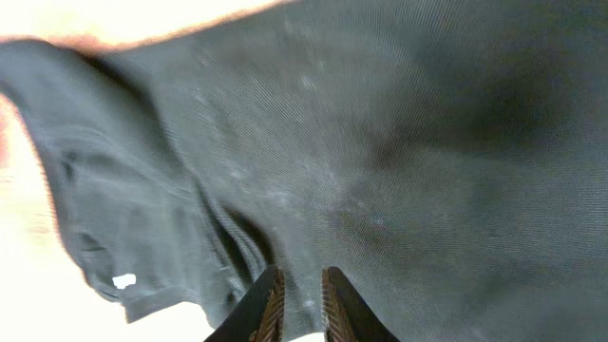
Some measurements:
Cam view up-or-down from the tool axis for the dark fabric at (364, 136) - up
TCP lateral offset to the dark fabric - right: 0.03 metres
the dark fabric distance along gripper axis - 0.07 metres
